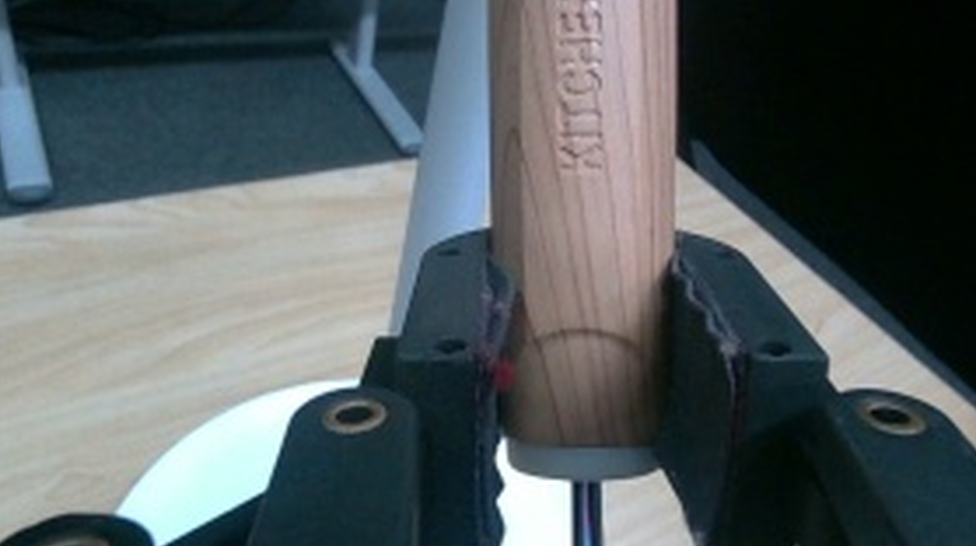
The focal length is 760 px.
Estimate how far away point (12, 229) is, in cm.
41.7
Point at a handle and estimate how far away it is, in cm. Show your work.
Location: (582, 117)
Edges: (494, 166), (673, 166)
Span in pixels = 673 - 494 = 179 px
Real span: about 2.3 cm
Distance = focal length * real span / span in pixels = 760 * 2.3 / 179 = 9.8 cm
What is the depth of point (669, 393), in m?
0.10
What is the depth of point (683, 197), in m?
0.60
